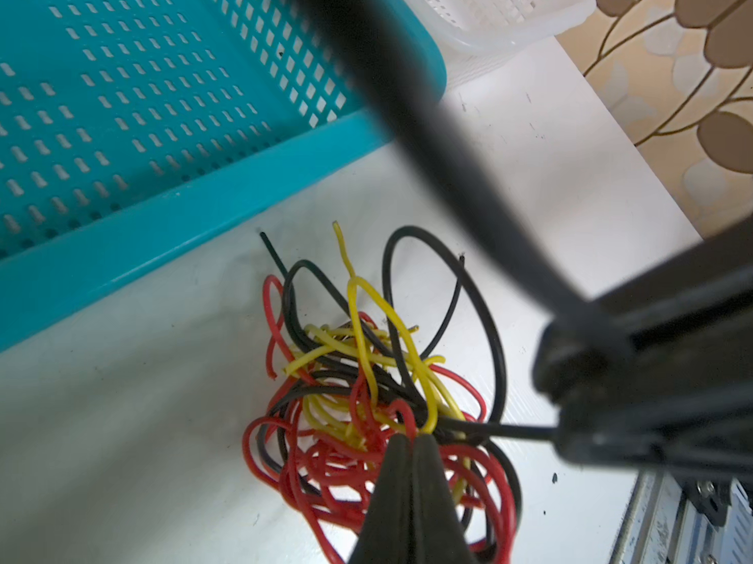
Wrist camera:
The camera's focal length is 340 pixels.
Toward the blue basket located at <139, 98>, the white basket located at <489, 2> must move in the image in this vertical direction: down.
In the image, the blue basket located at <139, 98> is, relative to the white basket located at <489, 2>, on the left.
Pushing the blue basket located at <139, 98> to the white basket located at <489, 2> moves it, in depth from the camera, farther
